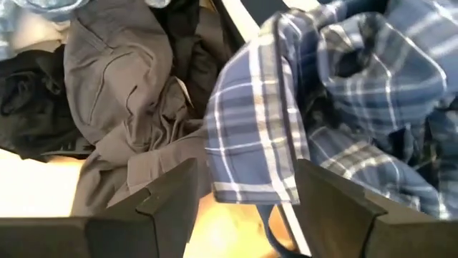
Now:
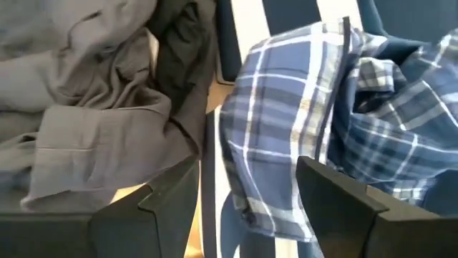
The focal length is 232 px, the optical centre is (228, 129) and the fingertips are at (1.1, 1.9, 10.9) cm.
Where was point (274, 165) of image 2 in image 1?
[248, 153]
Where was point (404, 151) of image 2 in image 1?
[382, 99]
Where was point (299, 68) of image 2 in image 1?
[244, 75]
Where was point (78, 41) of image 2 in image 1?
[133, 109]
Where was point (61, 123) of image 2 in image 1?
[137, 167]
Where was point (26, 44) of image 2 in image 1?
[112, 121]
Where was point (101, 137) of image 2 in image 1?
[163, 168]
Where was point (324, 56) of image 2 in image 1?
[261, 58]
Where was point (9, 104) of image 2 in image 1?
[114, 164]
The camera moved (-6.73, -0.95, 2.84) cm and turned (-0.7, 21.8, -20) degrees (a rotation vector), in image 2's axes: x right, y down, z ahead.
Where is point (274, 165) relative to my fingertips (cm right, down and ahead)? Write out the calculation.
Same point in image 1: (248, 153)
Lens distortion: small
Corrected for the turn = (248, 153) rotated by (0.7, -21.8, 20) degrees = (150, 141)
Disparity in x = 150 - 274 = -124 px
Pixels from centre = 150 - 228 = -78 px
Depth = (focal length * move right - pixels from centre * move ahead) / disparity = (232 * (-6.73) - (-78) * 2.84) / (-124) = (-1561.36 - (-221.52)) / (-124) = -1339.84 / (-124) = 10.8 cm
Right of the camera = (x - centre x) * depth / focal length = (274 - 228) * 10.8 / 232 = 2.1 cm
Down from the camera = (y - centre y) * depth / focal length = (165 - 129) * 10.8 / 232 = 1.7 cm
From the fingertips = (right, down, depth) - fingertips = (2.1, 1.7, 10.8) - (1.1, 1.9, 10.9) = (1.0, -0.2, -0.1) cm
Would closing now pinch that exact spot? yes
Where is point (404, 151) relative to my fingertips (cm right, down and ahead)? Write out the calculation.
Same point in image 1: (382, 99)
Lens distortion: small
Corrected for the turn = (382, 99) rotated by (0.7, -21.8, 20) degrees = (279, 133)
Disparity in x = 279 - 404 = -125 px
Pixels from centre = 279 - 228 = 51 px
Depth = (focal length * move right - pixels from centre * move ahead) / disparity = (232 * (-6.73) - 51 * 2.84) / (-125) = (-1561.36 - 144.84) / (-125) = -1706.2 / (-125) = 13.6 cm
Right of the camera ≈ 10.5 cm
Down from the camera ≈ 1.3 cm
From the fingertips = (right, down, depth) - fingertips = (10.5, 1.3, 13.6) - (1.1, 1.9, 10.9) = (9.4, -0.6, 2.7) cm
Would closing now pinch that exact spot? no
